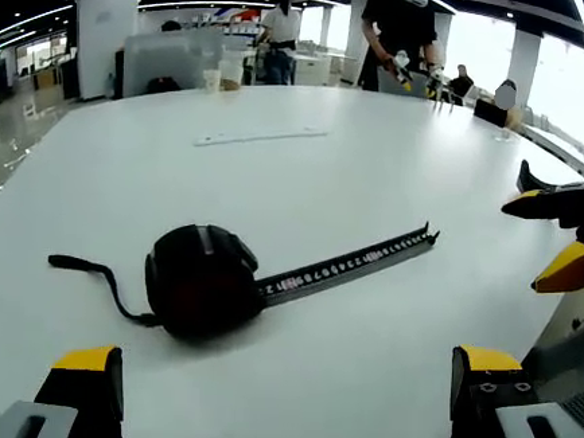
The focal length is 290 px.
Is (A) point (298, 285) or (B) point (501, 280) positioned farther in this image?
(B) point (501, 280)

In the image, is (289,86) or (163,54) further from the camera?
(289,86)

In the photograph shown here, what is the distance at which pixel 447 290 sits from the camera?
0.281m

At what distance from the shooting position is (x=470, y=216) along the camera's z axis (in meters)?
0.418

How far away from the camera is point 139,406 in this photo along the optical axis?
0.518 feet

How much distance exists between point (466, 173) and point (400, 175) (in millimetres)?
221

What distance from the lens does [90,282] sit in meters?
0.235

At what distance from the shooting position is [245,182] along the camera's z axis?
16.88 inches

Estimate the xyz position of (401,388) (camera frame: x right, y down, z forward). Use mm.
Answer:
(90, 140, 191)

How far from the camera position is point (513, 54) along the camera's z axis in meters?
3.372

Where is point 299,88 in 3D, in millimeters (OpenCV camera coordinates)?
(30, -574, 1150)

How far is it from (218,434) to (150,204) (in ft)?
0.987

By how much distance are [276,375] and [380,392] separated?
3.35 inches

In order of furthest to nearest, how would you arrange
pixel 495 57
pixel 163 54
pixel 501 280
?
pixel 495 57 → pixel 163 54 → pixel 501 280

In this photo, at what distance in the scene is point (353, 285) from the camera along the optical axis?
0.924 feet

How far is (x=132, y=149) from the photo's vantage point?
498 mm

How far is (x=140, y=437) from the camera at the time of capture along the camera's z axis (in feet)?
0.454

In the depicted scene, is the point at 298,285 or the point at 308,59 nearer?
the point at 298,285

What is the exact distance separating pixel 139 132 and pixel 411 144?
68.4 cm

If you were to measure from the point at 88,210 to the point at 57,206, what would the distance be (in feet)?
0.240

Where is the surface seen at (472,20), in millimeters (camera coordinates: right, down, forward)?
(3666, -4067, 3827)

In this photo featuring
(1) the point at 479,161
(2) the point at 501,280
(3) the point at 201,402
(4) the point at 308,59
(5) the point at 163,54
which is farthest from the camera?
(4) the point at 308,59

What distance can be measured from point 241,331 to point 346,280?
11.7cm
